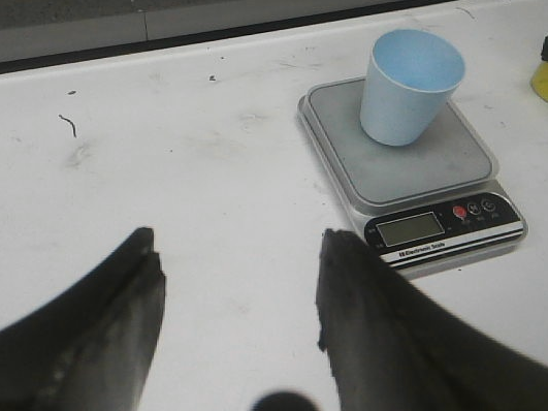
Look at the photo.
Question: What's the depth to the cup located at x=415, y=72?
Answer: ~44.8 centimetres

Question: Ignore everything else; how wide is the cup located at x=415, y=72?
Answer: ~9.8 centimetres

